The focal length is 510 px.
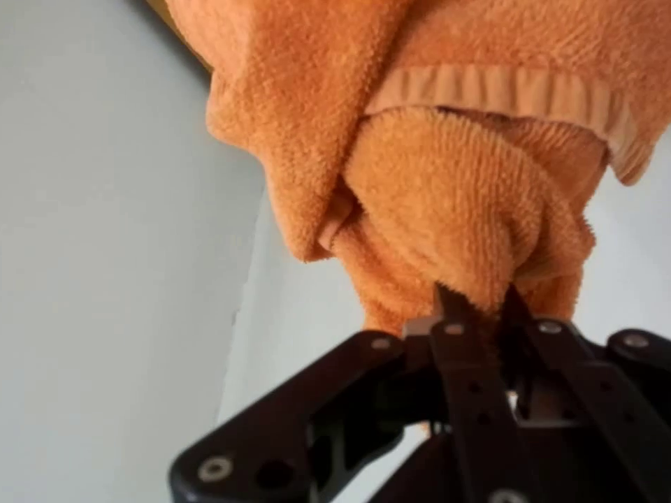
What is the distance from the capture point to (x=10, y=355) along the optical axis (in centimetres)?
71.7

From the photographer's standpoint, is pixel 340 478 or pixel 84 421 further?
pixel 84 421

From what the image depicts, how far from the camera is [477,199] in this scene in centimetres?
13.5

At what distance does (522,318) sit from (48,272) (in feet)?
2.55

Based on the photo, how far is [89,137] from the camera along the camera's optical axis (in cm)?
81.6

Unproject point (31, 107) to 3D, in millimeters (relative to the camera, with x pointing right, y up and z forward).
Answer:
(-422, 202, 753)

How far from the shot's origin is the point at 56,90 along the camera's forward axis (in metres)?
0.78

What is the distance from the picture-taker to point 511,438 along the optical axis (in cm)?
8.0

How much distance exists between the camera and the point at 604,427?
3.24 inches

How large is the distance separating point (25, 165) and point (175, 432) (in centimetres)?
48.7

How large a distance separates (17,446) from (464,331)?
786mm

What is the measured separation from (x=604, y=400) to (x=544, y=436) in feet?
0.04

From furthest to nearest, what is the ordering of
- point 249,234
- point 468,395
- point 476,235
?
point 249,234
point 476,235
point 468,395

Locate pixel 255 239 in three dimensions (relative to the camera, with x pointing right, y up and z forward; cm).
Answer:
(-16.6, 2.4, 109.0)

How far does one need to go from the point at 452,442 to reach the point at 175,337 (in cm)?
89.5

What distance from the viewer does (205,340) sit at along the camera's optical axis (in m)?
0.97

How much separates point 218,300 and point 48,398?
12.78 inches

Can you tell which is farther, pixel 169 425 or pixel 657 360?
pixel 169 425

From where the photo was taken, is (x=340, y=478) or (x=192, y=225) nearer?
(x=340, y=478)

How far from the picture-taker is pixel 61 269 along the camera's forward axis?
776mm

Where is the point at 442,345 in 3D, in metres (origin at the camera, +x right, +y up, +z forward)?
(0.025, -0.022, 0.118)

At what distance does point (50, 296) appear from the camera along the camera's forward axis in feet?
2.50

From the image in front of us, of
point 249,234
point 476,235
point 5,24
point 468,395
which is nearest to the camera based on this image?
point 468,395
